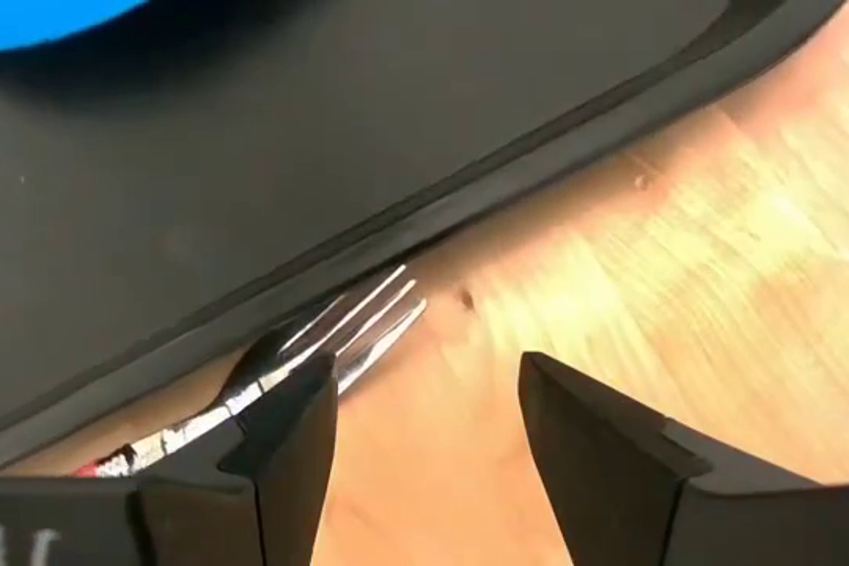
<question>How far to the side of the end effector does the fork lie?</question>
<answer>left 0.7 inches</answer>
<question>From the tips of the fingers, how far forward along the approach axis is the fork?</question>
<answer>1.0 inches</answer>
